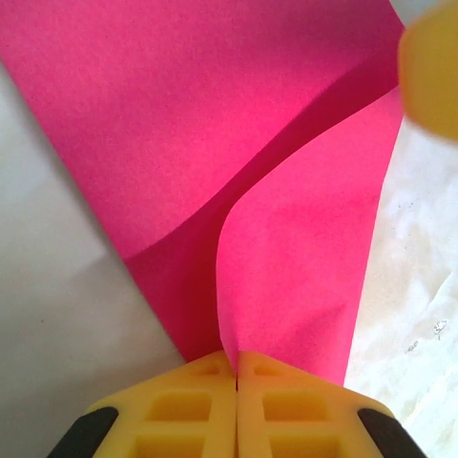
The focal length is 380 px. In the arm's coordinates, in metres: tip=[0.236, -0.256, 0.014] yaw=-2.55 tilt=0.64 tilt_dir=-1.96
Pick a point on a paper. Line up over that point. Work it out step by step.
Paper: at (166, 102)
Going straight down, the gripper lands at: (234, 366)
Offset right in the picture: about -0.017 m
Offset up in the picture: about 0.062 m
Picture right, in the arm's axes = (cos(yaw), sin(yaw)) = (cos(-2.55), sin(-2.55)) = (-0.830, -0.558)
Picture up, in the arm's axes = (-sin(yaw), cos(yaw)) = (0.558, -0.830)
Move = offset right * picture right + offset up * picture up = -0.017 * (-0.830, -0.558) + 0.062 * (0.558, -0.830) = (0.049, -0.042) m
Target = tip + move = (0.236, -0.256) + (0.049, -0.042) = (0.285, -0.298) m
Distance to move = sqrt(0.049^2 + (-0.042)^2) = 0.065 m
Lined up before moving (within 0.02 m)? 0.065 >= 0.02, so no
